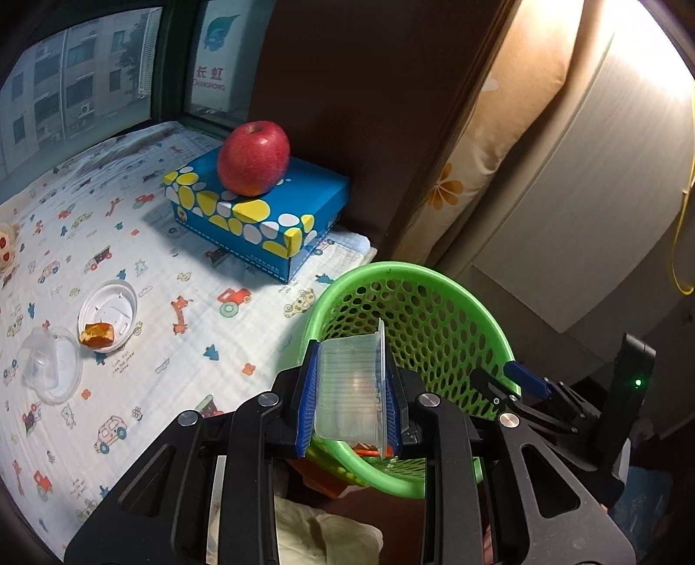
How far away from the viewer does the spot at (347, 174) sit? 36.6 cm.
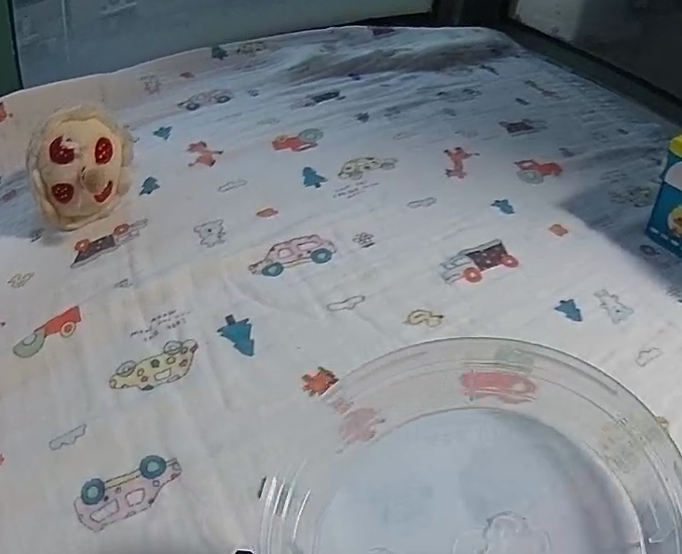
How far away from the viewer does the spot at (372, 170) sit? 43.9 cm.
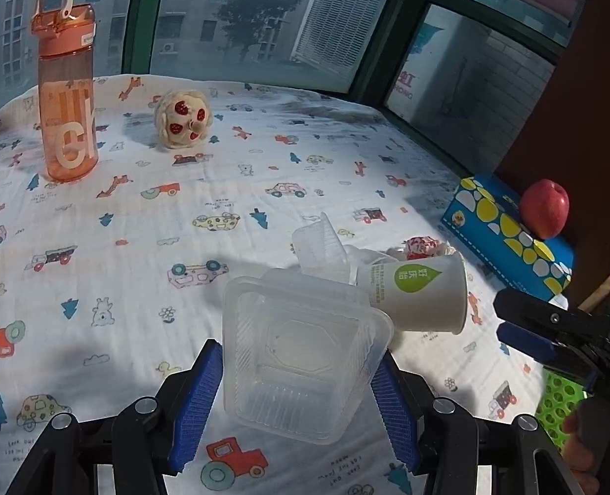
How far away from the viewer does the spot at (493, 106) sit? 97.1 cm.
